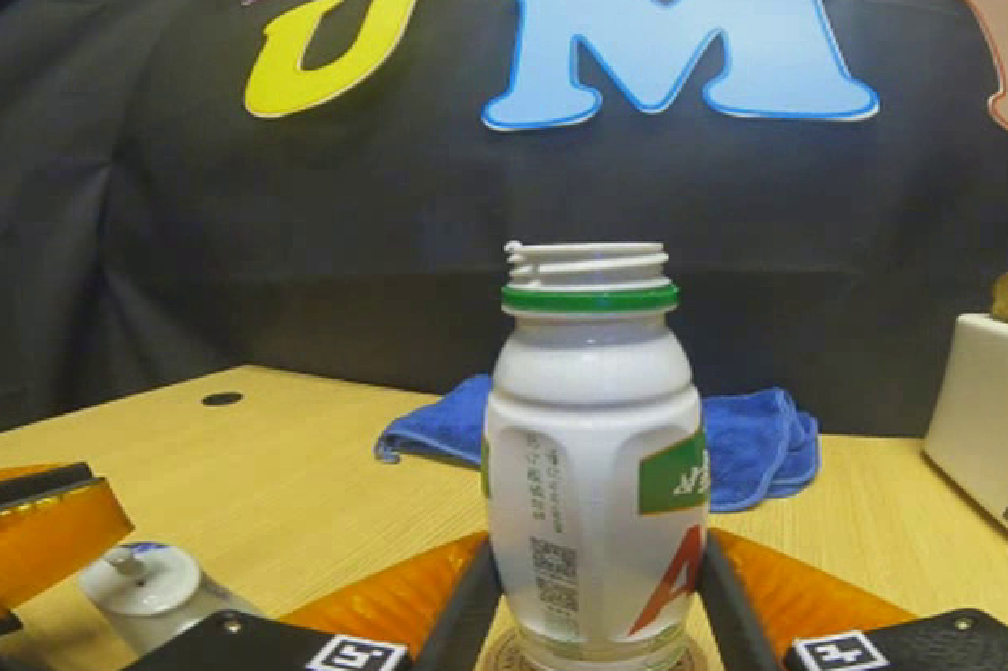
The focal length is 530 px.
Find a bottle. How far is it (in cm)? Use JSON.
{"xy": [595, 438], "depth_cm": 10.5}
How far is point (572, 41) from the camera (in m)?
0.409
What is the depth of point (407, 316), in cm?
57.7
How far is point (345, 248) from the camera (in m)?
0.576
